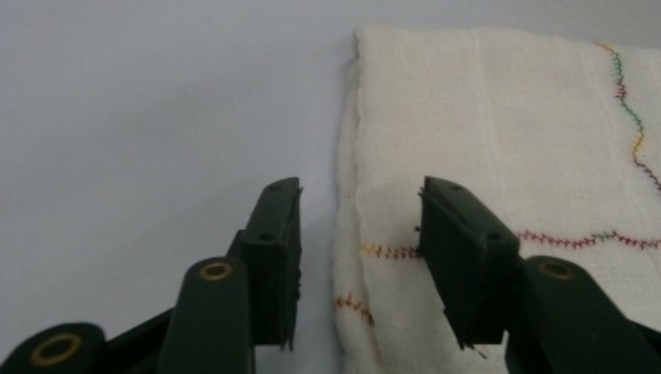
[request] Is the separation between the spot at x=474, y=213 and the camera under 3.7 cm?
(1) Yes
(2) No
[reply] (2)
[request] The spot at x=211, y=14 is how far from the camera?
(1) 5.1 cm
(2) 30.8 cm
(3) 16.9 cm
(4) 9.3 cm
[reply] (3)
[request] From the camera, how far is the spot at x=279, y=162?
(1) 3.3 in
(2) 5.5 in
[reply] (2)
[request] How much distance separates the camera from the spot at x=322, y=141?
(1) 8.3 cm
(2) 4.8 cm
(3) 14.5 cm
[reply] (3)
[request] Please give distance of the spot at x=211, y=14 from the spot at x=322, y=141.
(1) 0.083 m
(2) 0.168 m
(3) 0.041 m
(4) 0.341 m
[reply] (1)
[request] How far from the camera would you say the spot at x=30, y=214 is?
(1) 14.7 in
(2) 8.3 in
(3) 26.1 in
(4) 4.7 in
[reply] (4)
